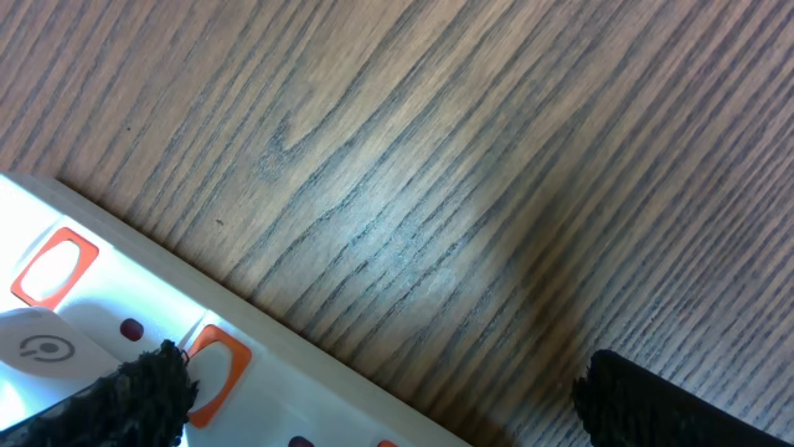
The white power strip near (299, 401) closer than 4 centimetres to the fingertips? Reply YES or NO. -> YES
